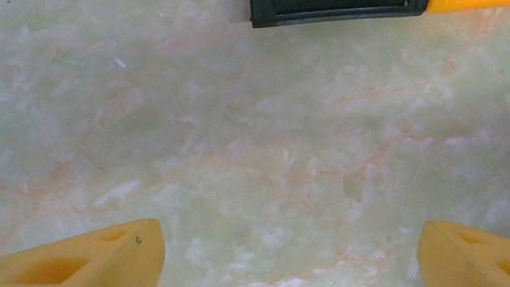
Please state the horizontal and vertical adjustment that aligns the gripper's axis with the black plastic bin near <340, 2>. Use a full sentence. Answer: The planar move that aligns the end effector with the black plastic bin near <340, 2> is 3.1 cm to the right and 1.9 cm up.
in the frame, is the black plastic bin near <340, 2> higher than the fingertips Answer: Yes.
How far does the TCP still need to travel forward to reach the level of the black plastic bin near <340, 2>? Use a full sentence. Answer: Along the gripper's pointing direction, the black plastic bin near <340, 2> lies ahead of the fingertips by 16.7 cm.
